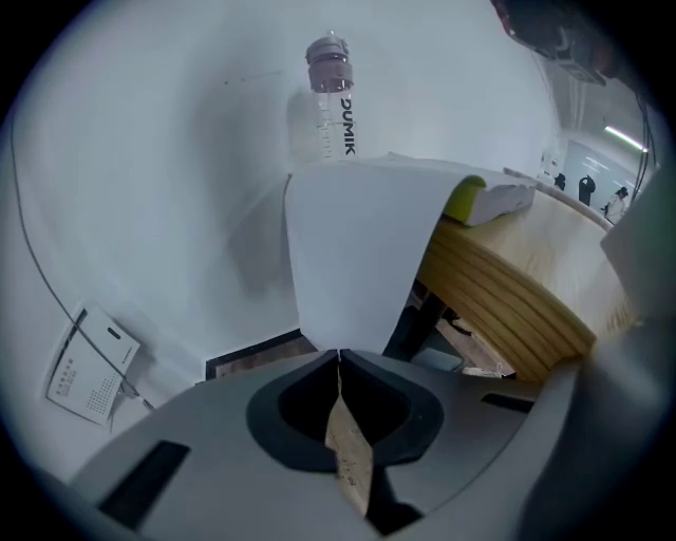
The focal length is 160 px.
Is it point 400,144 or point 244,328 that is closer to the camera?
point 400,144

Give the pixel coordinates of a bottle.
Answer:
(333, 107)

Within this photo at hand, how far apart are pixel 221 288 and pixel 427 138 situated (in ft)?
2.925

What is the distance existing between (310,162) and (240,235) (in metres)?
0.273

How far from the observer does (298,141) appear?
0.326 meters

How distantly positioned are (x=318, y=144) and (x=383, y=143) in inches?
8.43

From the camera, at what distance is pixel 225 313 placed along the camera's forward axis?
507mm

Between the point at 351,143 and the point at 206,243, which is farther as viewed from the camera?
the point at 206,243

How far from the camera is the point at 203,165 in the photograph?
0.873 ft

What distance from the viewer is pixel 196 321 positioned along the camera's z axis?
470 mm

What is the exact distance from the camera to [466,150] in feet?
1.690

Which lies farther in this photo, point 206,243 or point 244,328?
point 244,328

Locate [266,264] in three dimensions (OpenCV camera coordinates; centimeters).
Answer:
(-22.2, -2.3, 47.8)

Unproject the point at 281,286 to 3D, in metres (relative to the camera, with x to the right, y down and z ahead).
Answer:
(-0.198, 0.053, 0.548)

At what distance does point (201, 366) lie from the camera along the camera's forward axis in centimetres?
56.6

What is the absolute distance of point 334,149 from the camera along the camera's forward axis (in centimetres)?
27.1

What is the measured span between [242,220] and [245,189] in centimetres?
8.1

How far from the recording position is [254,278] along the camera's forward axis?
19.05 inches
